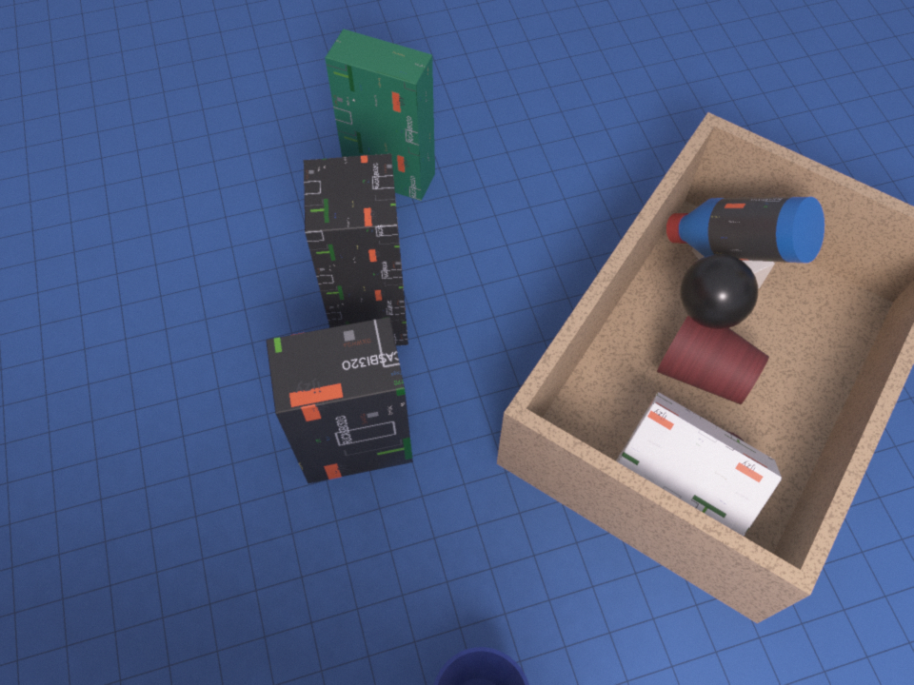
Estimate the distance from the camera to the cup at pixel x=714, y=361. [cm] A rough figure will do. Leave out the unit.
Answer:
76
Can you tell how far the box at pixel x=385, y=106 is from the camera in cm? A rough figure will do. Leave out the unit.
Answer:
81
How far is the point at x=350, y=310 located from the box at pixel x=385, y=106 in cm? A rough figure will do. Leave out the unit.
Answer:
20
I'd like the distance from the camera to the point at x=568, y=676. [cm] A rough figure will do. Leave out the unit.
Answer:
70
I'd like to know which is nearer the camera: the point at x=367, y=204 or the point at x=683, y=221.
Answer:
point at x=367, y=204
Which of the point at x=665, y=4 and the point at x=350, y=310 is the camera farther from?
Answer:
point at x=665, y=4
The point at x=804, y=420 is less than 100 cm from camera, true? Yes or no?
Answer:
yes
